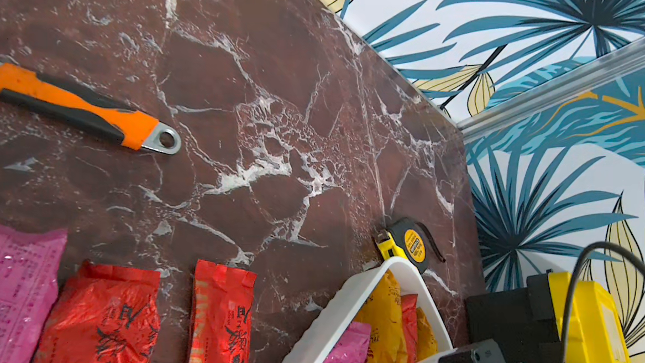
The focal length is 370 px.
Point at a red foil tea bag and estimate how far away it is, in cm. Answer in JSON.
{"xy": [218, 361], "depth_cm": 27.4}
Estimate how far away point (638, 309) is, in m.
0.582
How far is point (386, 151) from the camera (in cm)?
55.4
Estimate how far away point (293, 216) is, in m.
0.385
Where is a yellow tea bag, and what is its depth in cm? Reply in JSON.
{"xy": [380, 312], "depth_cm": 34.7}
